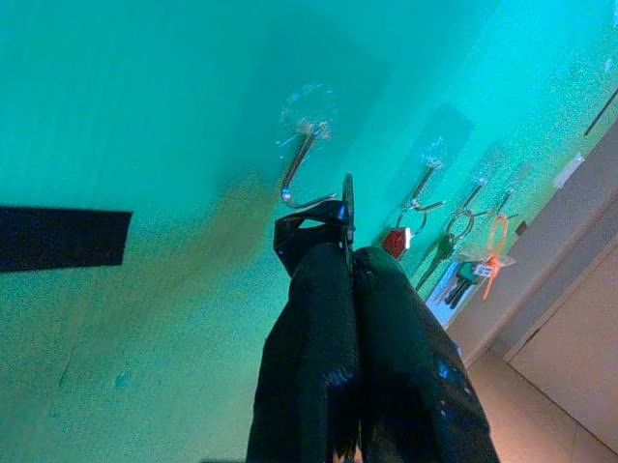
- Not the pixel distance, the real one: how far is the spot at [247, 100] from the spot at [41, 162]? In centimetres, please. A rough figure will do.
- 5 centimetres
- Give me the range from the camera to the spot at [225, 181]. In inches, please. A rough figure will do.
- 4 inches
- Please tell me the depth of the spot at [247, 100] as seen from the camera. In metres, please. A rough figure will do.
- 0.10 metres
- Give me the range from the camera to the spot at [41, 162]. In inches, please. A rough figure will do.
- 3 inches
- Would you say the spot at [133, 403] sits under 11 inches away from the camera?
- yes
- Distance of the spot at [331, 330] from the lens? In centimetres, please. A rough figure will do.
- 6 centimetres
